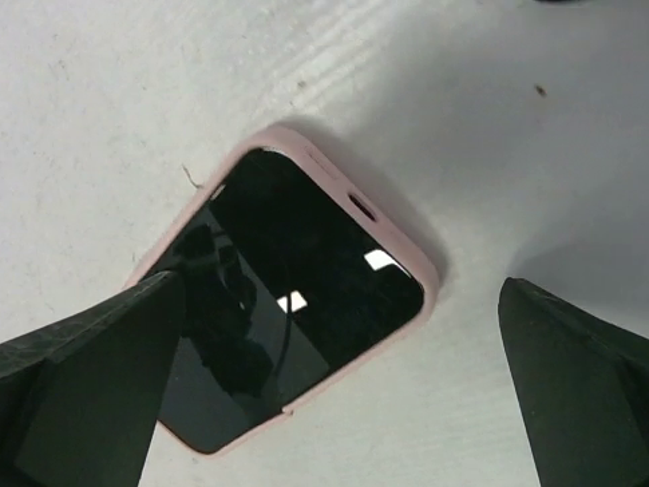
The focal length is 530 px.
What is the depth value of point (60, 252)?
roughly 8.7 inches

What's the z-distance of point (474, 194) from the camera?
roughly 5.6 inches

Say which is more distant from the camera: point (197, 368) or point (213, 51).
point (197, 368)

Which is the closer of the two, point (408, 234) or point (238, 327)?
point (408, 234)

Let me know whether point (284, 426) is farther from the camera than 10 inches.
no

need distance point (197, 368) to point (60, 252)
roughly 3.0 inches

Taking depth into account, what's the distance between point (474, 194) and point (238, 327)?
roughly 3.7 inches

